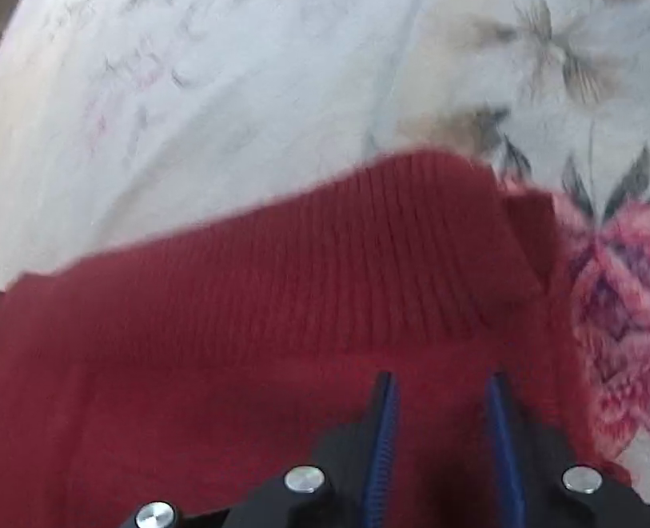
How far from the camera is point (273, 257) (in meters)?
0.18

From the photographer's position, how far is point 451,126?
5.94 inches

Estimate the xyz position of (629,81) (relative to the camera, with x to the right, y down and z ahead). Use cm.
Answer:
(8.7, -5.6, 11.7)

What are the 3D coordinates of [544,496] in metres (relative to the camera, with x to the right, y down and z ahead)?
(0.035, 0.040, 0.070)

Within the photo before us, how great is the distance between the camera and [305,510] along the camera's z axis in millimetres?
72

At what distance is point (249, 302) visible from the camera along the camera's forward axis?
0.18 meters

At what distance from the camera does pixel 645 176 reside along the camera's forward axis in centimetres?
10.7

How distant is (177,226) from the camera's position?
0.22 metres

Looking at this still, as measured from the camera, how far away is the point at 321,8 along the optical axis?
22.5 centimetres

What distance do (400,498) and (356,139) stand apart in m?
0.12

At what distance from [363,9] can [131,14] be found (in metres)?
0.32

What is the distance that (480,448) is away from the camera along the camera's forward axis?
115 millimetres

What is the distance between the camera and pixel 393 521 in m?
0.12

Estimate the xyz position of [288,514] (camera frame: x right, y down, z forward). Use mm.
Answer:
(-8, 39, 70)

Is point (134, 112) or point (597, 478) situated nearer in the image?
point (597, 478)

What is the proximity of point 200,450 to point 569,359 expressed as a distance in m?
0.14

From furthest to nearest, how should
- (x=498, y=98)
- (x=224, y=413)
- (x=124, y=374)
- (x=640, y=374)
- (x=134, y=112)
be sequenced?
(x=134, y=112) → (x=124, y=374) → (x=224, y=413) → (x=498, y=98) → (x=640, y=374)

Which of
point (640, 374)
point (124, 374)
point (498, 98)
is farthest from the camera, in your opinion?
point (124, 374)

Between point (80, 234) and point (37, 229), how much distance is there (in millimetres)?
92

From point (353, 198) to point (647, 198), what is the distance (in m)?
0.09

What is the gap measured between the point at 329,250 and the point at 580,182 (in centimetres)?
8.3

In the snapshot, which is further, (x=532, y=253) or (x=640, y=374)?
(x=532, y=253)
